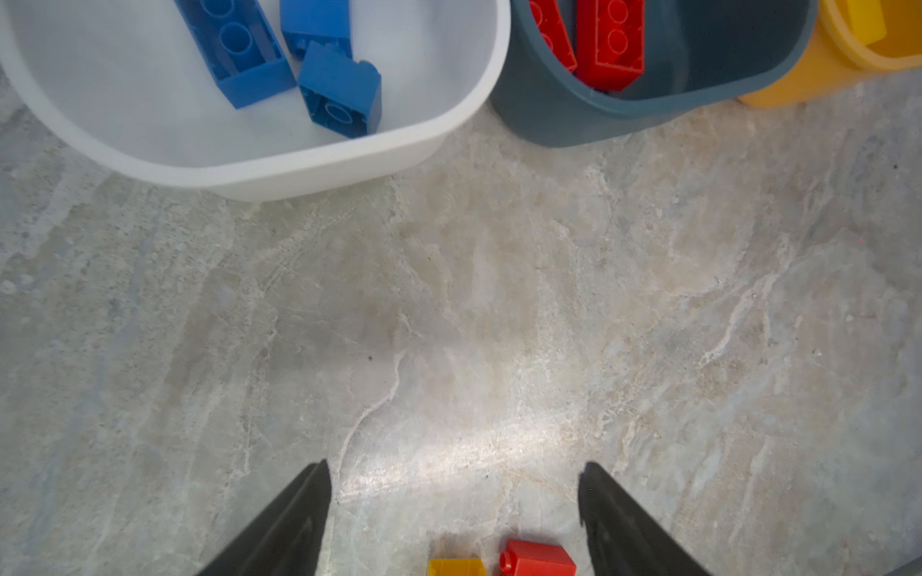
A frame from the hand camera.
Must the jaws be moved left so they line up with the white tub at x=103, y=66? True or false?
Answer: True.
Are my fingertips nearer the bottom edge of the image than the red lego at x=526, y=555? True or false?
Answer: False.
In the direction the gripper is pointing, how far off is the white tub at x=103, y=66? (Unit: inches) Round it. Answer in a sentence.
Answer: The white tub at x=103, y=66 lies ahead of the gripper tips, along the gripper axis, by 4 inches.
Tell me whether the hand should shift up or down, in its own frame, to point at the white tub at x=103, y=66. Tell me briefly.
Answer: Move up.
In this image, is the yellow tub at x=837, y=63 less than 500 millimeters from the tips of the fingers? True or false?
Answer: True.
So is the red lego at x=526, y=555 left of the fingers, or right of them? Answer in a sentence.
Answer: To grasp the red lego at x=526, y=555, the jaws have to slide right.
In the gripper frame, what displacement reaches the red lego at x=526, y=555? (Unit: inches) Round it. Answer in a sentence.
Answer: The gripper should go 2 inches right, 5 inches down and 2 inches forward.
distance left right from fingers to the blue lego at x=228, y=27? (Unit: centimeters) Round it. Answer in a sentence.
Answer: Lining my fingers up with the blue lego at x=228, y=27 takes a sideways move of 10 centimeters left.
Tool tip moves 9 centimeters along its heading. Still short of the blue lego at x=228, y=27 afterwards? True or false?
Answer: True.
